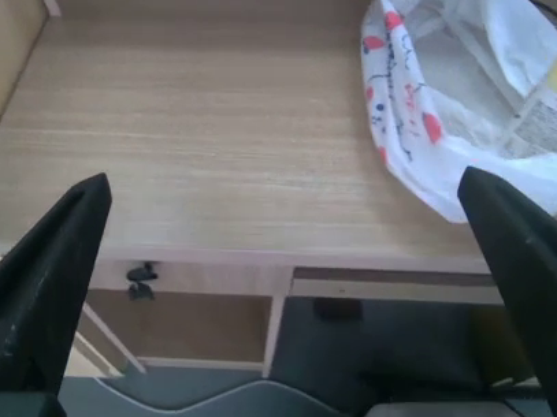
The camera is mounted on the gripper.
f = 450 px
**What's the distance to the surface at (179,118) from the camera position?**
0.464 m

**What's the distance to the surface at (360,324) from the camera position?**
1.093 m

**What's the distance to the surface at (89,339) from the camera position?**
0.761 m

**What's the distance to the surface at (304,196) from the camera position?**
0.424 m

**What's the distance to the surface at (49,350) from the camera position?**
0.087 m

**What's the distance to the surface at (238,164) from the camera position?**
0.437 m

